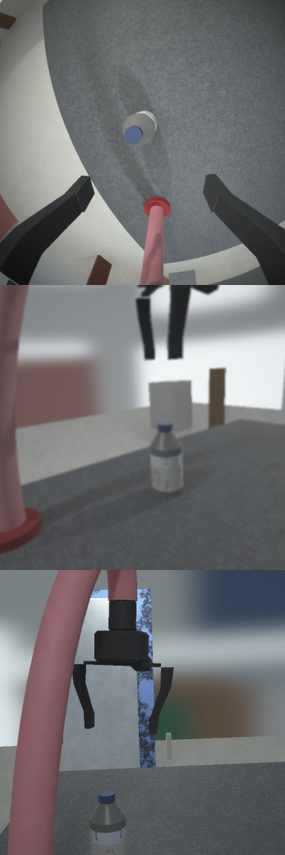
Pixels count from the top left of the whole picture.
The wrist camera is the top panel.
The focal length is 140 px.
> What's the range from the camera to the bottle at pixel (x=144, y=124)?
Estimated at 247 millimetres.
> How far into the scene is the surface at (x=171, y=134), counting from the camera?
Approximately 363 millimetres.
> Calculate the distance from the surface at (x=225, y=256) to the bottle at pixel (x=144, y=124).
It's about 2611 millimetres.
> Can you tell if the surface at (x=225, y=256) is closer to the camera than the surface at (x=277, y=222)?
Nope.
